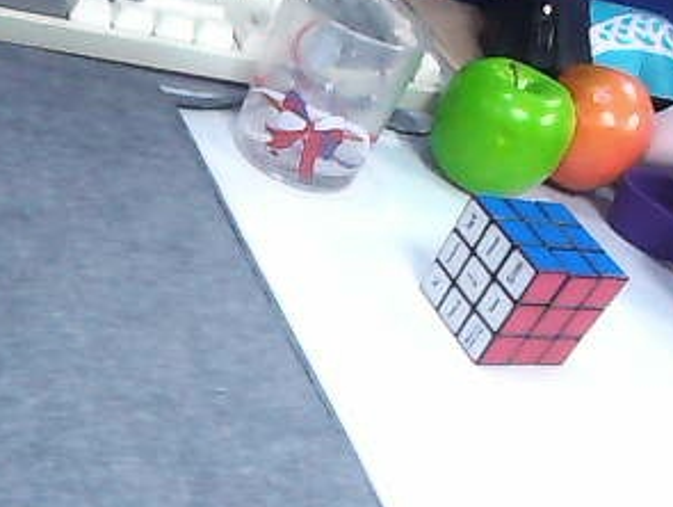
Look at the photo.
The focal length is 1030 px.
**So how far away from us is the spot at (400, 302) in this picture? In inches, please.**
About 20.0 in.

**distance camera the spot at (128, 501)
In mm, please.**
About 303 mm.

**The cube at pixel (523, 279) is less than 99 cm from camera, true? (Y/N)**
Y

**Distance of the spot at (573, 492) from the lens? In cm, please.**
44.3 cm, roughly.

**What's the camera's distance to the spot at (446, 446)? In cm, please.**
Somewhere near 43.2 cm.

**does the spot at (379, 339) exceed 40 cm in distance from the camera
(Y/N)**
Y

